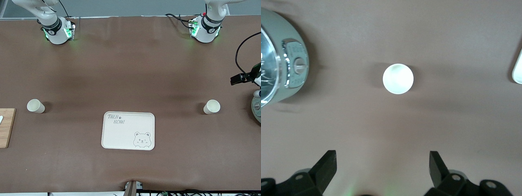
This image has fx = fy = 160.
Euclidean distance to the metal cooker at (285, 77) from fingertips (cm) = 32.8
